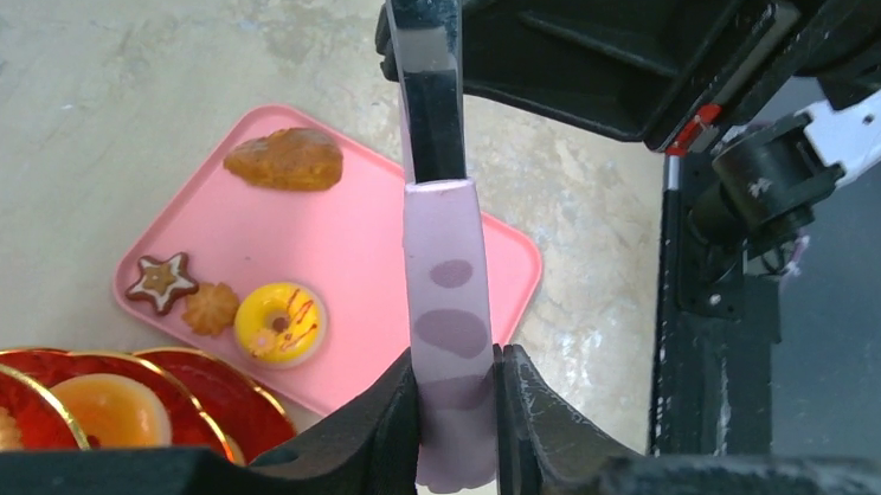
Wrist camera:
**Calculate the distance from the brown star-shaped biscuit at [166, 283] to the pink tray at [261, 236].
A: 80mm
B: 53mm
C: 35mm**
A

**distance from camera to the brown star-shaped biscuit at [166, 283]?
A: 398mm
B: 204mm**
A

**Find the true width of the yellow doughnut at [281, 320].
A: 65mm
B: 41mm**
A

